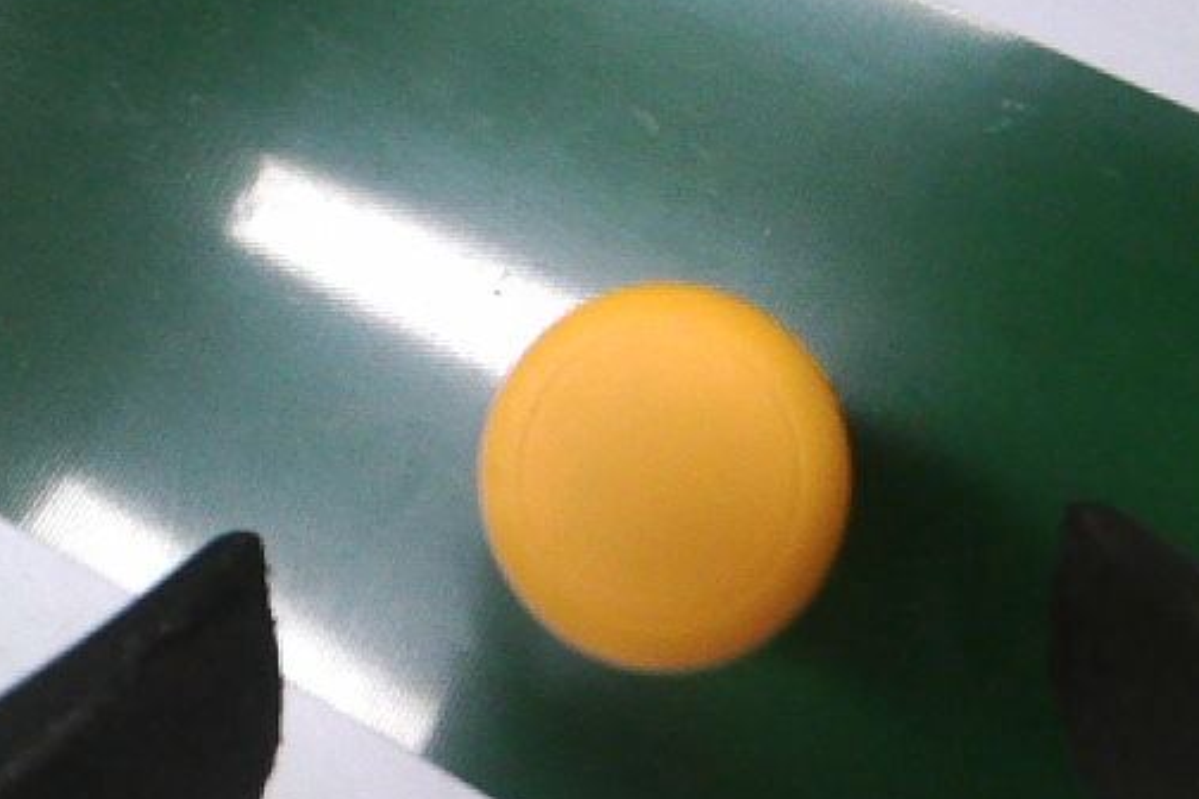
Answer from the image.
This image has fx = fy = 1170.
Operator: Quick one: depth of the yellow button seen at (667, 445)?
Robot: 4.9 in.
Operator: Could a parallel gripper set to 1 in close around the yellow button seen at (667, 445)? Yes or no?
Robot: No.
